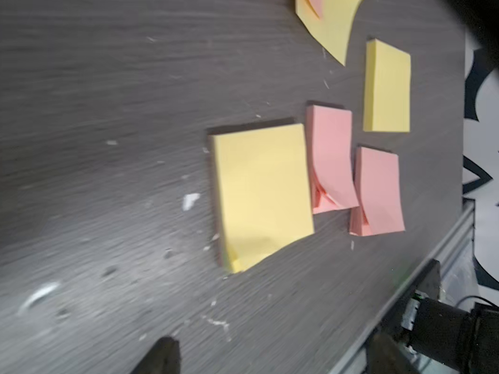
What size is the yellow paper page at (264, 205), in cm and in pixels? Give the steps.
Physical size ≈ 7.6 cm
Edges: (257, 129), (270, 254)
Size in the image = √((270 - 257)² + (254 - 129)²) = 126 px
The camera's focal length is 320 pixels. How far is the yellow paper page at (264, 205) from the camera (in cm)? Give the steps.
Depth = focal length · physical size / size in the image = 320 · 7.6 / 126 = 19.3 cm
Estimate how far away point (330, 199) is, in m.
0.25
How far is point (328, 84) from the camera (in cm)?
25.5
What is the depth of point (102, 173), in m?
0.14
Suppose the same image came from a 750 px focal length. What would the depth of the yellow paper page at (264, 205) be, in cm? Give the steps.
Depth = focal length · physical size / size in the image = 750 · 7.6 / 126 = 45.2 cm
